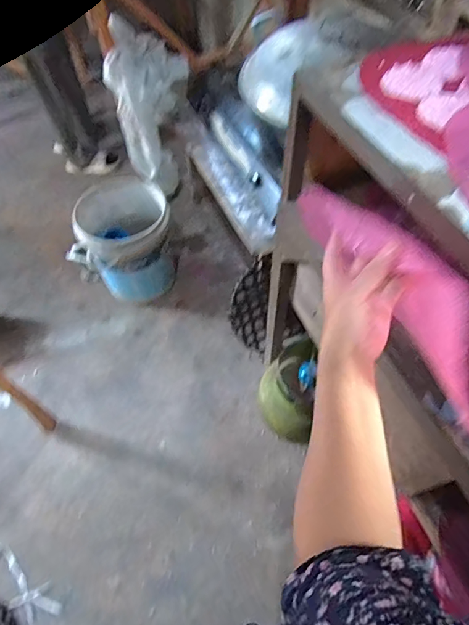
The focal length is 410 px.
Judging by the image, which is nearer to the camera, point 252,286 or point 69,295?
point 252,286

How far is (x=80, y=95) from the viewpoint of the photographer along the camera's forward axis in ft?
5.731

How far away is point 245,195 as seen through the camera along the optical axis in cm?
123.6

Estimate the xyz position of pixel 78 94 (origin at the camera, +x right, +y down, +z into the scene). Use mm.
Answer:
(-668, -931, 1738)

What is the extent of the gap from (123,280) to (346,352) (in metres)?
1.242

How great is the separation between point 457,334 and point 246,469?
1.039m

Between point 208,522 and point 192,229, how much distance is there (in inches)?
48.37

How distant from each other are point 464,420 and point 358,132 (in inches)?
14.46

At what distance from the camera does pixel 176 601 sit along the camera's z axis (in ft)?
3.495

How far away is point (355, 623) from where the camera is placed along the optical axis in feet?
0.663

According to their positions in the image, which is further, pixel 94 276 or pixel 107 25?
pixel 94 276

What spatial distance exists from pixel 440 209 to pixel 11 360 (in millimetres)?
1442

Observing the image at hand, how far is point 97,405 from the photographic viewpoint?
1356mm

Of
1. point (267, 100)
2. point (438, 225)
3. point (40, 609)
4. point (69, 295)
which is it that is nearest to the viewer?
point (438, 225)

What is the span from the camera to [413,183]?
0.474 metres

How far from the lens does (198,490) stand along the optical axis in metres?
1.208

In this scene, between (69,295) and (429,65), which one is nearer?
(429,65)

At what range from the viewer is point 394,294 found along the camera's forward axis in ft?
1.282

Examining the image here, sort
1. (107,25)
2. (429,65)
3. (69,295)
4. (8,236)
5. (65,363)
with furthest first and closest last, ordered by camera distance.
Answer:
(8,236) → (69,295) → (65,363) → (107,25) → (429,65)

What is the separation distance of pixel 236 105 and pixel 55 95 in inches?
36.04

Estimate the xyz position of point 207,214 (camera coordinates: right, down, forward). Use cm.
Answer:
(-12.2, -43.8, 181.3)

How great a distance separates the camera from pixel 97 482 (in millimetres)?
1254

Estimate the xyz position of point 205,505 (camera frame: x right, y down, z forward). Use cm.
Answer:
(-8.5, 56.2, 118.4)
